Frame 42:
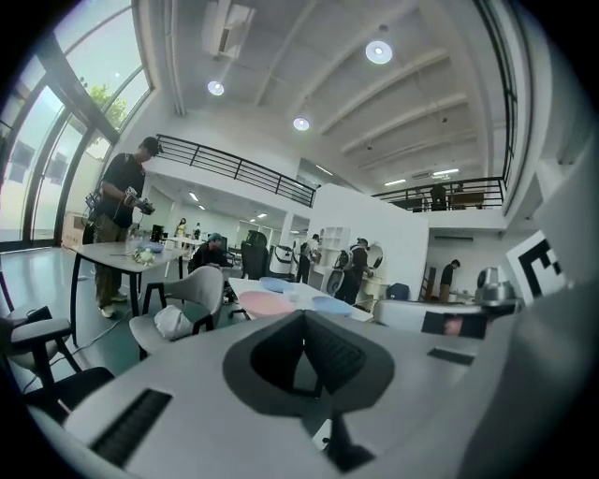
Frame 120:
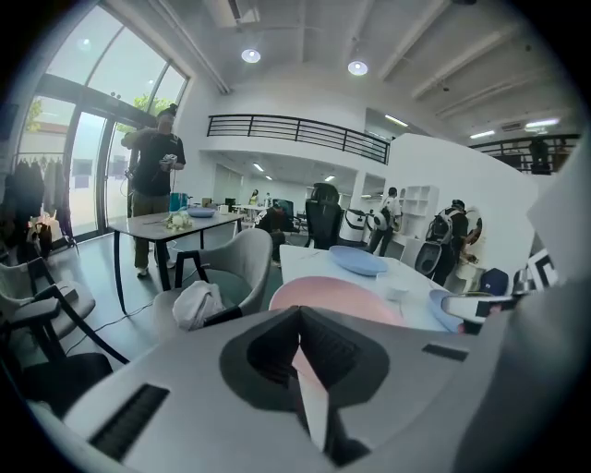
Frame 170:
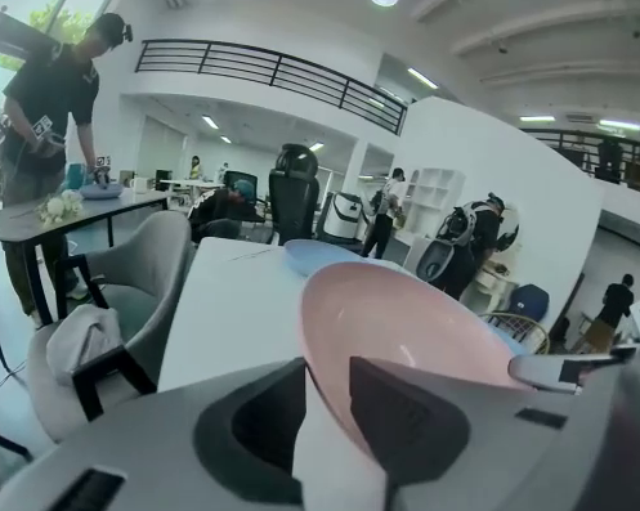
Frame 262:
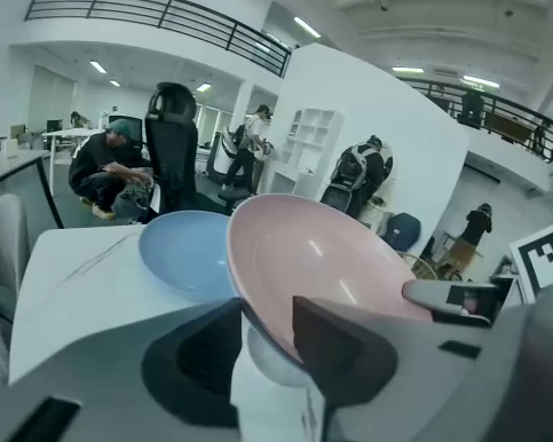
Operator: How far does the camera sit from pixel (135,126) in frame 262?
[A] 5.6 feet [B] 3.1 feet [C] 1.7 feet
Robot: [A]
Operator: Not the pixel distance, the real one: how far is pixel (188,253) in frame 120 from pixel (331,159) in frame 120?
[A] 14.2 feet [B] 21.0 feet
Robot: [A]
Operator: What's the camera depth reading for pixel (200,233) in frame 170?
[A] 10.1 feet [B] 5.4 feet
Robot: [B]
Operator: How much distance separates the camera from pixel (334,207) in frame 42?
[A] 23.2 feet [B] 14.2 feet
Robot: [B]
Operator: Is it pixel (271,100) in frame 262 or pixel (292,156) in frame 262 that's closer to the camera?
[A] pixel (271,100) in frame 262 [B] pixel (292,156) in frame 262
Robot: [B]
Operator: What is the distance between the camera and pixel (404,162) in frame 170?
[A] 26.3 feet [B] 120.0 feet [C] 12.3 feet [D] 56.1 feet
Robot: [C]
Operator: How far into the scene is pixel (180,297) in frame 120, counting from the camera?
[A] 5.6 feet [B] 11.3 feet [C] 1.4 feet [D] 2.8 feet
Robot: [C]
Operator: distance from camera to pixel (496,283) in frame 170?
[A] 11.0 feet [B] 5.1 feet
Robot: [B]
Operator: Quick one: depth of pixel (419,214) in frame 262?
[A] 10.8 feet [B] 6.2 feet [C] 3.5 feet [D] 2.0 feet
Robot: [B]
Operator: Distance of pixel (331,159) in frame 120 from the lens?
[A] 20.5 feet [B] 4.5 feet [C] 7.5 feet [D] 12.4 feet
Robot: [D]
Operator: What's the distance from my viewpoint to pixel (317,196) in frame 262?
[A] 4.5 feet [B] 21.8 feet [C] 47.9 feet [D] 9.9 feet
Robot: [D]
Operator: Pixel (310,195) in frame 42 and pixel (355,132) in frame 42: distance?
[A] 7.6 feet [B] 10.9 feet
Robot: [B]
